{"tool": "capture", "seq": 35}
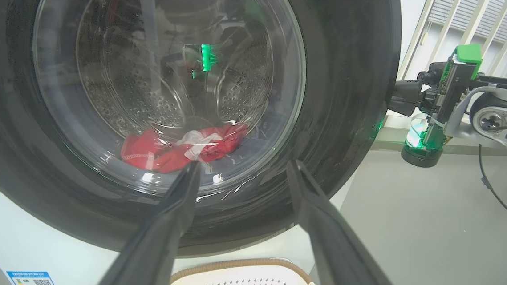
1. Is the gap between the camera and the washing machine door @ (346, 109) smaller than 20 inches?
Yes.
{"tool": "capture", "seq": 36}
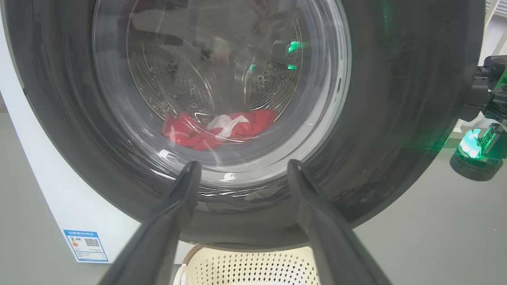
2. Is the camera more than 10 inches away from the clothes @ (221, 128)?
Yes.
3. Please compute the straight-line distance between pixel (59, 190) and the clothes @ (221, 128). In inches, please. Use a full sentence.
The actual distance between pixel (59, 190) and the clothes @ (221, 128) is close to 12.2 inches.
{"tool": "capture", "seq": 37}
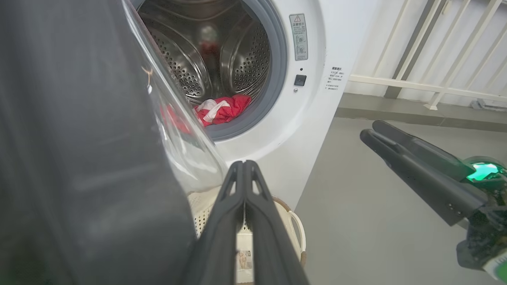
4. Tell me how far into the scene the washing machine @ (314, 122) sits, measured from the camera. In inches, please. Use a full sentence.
In camera coordinates, the washing machine @ (314, 122) has a depth of 19.7 inches.
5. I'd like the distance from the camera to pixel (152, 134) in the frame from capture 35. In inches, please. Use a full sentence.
The depth at pixel (152, 134) in the frame from capture 35 is 14.3 inches.
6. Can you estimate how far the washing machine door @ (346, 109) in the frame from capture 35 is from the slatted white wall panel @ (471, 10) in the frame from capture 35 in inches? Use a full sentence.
The segment joining the slatted white wall panel @ (471, 10) in the frame from capture 35 and the washing machine door @ (346, 109) in the frame from capture 35 has a length of 64.8 inches.
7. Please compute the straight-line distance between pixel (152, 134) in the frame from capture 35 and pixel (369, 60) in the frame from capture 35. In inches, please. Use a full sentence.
From pixel (152, 134) in the frame from capture 35 to pixel (369, 60) in the frame from capture 35 it is 13.1 inches.
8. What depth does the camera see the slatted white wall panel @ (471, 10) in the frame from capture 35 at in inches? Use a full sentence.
The depth at the slatted white wall panel @ (471, 10) in the frame from capture 35 is 47.8 inches.
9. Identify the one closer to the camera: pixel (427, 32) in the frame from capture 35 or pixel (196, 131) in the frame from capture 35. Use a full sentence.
Looking at pixel (427, 32) in the frame from capture 35 and pixel (196, 131) in the frame from capture 35, the camera sits closer to pixel (196, 131) in the frame from capture 35.
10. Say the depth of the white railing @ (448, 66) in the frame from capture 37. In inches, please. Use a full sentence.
The z-distance from the camera to the white railing @ (448, 66) in the frame from capture 37 is 57.5 inches.
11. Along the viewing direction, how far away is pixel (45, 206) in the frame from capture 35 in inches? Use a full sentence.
From the lens, pixel (45, 206) in the frame from capture 35 is about 9.9 inches away.
